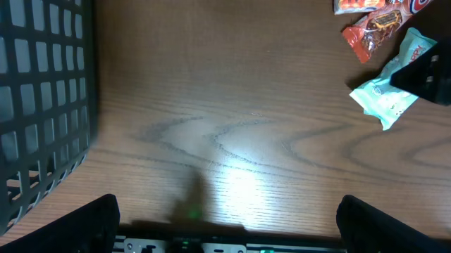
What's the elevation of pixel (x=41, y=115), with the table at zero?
12.5 cm.
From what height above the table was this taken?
33.3 cm.
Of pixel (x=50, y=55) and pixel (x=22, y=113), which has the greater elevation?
Pixel (x=22, y=113).
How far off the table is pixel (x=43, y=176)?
13.0 cm.
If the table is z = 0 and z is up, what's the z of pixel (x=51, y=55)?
10.2 cm.
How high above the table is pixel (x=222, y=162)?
0.0 cm.
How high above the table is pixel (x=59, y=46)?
8.9 cm.
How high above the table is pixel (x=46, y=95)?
11.5 cm.
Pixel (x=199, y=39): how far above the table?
0.0 cm.
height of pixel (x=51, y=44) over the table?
10.1 cm.
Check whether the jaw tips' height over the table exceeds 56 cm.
No.
